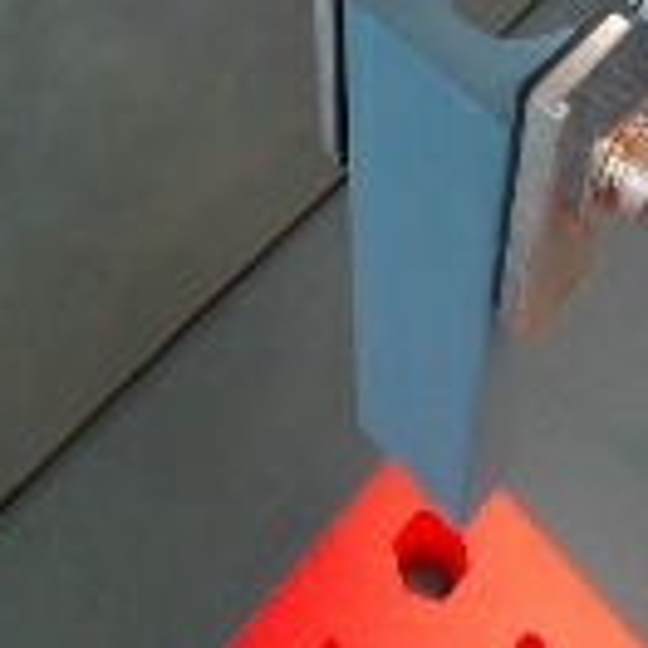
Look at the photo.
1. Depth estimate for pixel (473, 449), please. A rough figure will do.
Roughly 172 millimeters.
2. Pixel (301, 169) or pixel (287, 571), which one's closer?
Pixel (287, 571).
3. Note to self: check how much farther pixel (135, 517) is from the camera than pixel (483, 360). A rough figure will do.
Roughly 273 millimeters.
